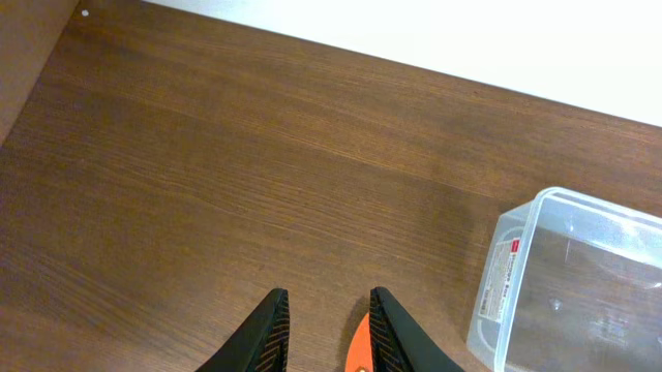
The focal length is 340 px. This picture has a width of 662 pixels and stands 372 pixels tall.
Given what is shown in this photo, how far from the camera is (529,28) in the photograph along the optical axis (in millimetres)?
346

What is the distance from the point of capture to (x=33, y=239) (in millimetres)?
400

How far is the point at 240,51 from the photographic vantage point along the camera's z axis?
0.46 meters

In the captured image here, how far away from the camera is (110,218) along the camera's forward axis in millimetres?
405

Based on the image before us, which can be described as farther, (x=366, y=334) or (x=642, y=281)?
(x=642, y=281)

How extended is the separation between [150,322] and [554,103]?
0.56 meters

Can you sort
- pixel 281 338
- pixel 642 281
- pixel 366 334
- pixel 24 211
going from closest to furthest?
1. pixel 281 338
2. pixel 366 334
3. pixel 642 281
4. pixel 24 211

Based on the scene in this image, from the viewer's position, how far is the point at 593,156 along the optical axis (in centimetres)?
41.6

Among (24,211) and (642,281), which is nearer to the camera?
(642,281)

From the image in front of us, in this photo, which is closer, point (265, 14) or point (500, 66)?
point (500, 66)

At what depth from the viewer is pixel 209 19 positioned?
46.9cm

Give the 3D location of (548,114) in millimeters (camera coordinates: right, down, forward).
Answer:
(280, -94, 430)

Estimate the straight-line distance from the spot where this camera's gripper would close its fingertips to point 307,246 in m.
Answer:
0.30

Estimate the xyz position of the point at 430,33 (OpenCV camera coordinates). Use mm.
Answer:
(115, -179, 390)

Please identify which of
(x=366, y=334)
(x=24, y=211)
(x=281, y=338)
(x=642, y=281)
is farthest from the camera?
(x=24, y=211)

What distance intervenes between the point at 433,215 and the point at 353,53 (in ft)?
0.79

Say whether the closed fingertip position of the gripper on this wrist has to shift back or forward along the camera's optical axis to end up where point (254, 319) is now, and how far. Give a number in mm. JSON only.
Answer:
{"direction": "back", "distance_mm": 22}

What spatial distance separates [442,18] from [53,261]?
52.8 cm

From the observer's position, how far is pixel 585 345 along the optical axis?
0.37 metres

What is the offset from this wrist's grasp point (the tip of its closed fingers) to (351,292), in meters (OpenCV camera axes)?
(0.022, 0.087, 0.286)

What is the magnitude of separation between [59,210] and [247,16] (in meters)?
0.35

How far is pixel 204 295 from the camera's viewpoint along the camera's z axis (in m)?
0.38

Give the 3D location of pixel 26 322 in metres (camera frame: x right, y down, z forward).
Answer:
(-0.348, 0.155, 0.378)

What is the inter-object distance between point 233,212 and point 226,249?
0.146ft

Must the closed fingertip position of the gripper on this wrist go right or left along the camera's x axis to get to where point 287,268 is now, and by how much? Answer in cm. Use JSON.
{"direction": "left", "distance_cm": 5.1}

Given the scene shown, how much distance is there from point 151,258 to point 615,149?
1.921 ft

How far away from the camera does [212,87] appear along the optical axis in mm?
444
